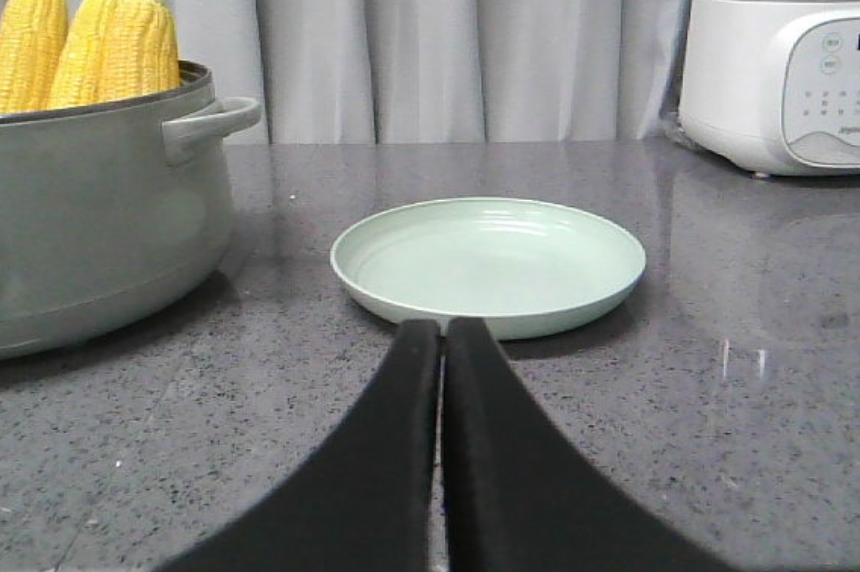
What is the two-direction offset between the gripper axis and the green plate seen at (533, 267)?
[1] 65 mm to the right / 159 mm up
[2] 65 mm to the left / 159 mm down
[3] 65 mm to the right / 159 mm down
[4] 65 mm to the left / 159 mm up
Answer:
3
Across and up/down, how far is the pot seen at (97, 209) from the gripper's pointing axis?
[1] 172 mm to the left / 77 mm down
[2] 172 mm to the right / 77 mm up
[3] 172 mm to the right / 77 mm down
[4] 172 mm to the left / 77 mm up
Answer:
1
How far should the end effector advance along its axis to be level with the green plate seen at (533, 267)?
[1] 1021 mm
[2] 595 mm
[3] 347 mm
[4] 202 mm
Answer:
3
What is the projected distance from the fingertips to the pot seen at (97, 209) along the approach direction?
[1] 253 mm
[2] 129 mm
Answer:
1
